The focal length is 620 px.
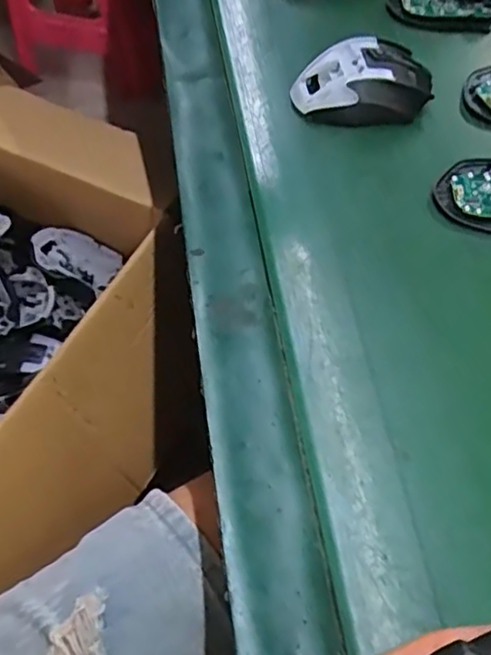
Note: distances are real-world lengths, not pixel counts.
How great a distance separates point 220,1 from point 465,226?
1.112 feet

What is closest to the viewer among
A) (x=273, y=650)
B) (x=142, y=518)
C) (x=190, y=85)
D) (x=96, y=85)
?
(x=273, y=650)

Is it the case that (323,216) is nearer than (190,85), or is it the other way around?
(323,216)

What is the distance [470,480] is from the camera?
1.141 ft

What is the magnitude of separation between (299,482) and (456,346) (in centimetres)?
14.5

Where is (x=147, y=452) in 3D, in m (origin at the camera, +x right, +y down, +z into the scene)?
(-0.099, 0.128, 0.629)

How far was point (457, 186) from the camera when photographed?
46.3cm

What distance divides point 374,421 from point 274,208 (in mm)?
179

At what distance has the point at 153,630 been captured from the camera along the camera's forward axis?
0.368 meters

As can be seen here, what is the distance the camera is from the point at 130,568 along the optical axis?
38.6 centimetres

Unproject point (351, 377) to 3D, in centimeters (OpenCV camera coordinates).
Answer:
(6.7, 3.1, 38.4)

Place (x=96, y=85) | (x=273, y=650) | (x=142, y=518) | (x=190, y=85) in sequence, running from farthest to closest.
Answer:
(x=96, y=85), (x=190, y=85), (x=142, y=518), (x=273, y=650)

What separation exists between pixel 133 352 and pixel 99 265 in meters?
0.192

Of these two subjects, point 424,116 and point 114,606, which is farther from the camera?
point 424,116

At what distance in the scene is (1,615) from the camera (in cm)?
39.5

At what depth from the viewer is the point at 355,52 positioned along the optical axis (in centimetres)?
50.7

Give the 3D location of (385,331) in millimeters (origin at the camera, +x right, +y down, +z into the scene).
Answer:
(93, 3, 405)

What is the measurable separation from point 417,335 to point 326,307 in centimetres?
6.3

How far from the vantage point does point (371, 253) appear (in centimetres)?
44.0

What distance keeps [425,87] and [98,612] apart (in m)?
0.466

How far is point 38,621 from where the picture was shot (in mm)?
376

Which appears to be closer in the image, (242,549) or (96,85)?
(242,549)

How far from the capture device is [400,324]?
0.408 metres
